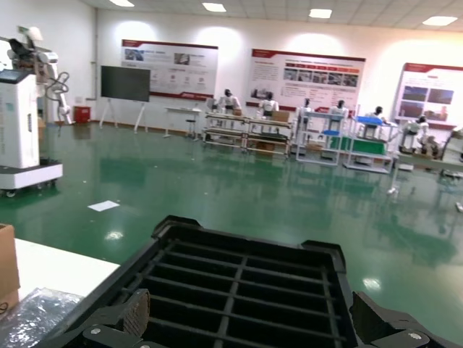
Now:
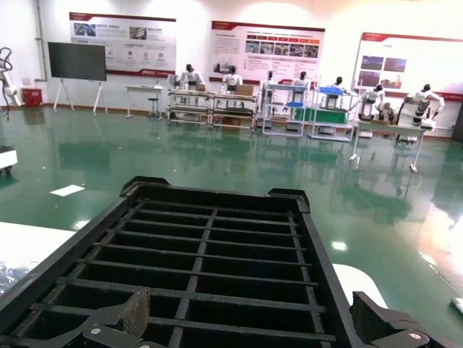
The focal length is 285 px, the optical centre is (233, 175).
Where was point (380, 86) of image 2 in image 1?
[423, 118]
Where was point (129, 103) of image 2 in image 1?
[167, 123]
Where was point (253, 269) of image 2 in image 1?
[281, 336]
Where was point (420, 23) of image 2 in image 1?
out of view
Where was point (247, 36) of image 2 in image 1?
[286, 64]
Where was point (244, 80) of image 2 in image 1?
[280, 106]
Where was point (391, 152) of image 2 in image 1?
[434, 188]
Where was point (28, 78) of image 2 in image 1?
[80, 97]
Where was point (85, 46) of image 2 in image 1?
[132, 70]
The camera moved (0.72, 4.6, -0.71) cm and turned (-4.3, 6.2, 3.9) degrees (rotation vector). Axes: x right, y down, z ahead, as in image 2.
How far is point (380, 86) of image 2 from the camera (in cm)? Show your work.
Match in image 1: (423, 118)
Lens distortion: small
Corrected for the turn = (423, 118) rotated by (4.3, -6.2, -3.9) degrees = (380, 88)
Disparity in y = 88 − 86 = 2 px, too small to triangulate
Estimated depth ≈ 602.3 cm
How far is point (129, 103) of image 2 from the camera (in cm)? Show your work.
Match in image 1: (167, 123)
Lens distortion: small
Corrected for the turn = (167, 123) rotated by (4.3, -6.2, -3.9) degrees = (128, 104)
Disparity in x = 128 − 129 = -1 px, too small to triangulate
Estimated depth ≈ 746.5 cm
